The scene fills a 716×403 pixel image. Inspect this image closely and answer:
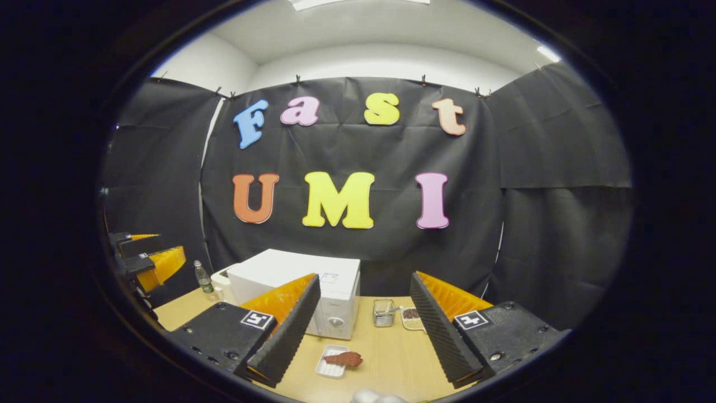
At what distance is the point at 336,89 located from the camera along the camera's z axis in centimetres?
86.7

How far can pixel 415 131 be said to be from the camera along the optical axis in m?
0.836

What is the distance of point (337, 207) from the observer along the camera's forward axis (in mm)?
892

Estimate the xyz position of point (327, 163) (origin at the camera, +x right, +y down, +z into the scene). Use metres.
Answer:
(-0.173, -0.250, 0.892)

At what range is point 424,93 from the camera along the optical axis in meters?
0.829

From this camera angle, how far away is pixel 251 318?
0.060m

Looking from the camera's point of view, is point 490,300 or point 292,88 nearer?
point 490,300

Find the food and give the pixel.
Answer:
(344, 359)

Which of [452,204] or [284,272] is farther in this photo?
[452,204]

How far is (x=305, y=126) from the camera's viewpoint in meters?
0.887

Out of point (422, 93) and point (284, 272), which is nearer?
point (284, 272)

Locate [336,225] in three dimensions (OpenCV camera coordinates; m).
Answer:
(-0.123, 0.111, 0.886)

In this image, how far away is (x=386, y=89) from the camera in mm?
845

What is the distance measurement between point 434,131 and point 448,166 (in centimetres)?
22.7

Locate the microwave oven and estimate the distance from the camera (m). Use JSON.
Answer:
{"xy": [337, 303], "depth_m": 0.396}

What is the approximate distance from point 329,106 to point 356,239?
859 millimetres

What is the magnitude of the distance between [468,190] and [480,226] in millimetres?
233

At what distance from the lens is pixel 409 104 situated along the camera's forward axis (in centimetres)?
84.0

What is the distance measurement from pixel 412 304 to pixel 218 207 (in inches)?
49.45
